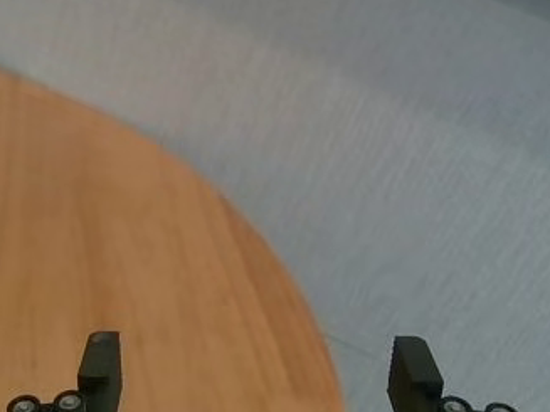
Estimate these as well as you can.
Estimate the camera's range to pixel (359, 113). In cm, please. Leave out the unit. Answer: 53.2
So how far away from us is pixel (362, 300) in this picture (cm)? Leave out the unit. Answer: 60.3
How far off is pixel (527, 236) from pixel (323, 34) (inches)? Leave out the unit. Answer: 9.0
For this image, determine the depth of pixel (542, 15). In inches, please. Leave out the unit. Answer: 18.9
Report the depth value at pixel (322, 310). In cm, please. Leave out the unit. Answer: 61.5
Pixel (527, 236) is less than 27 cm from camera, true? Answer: no
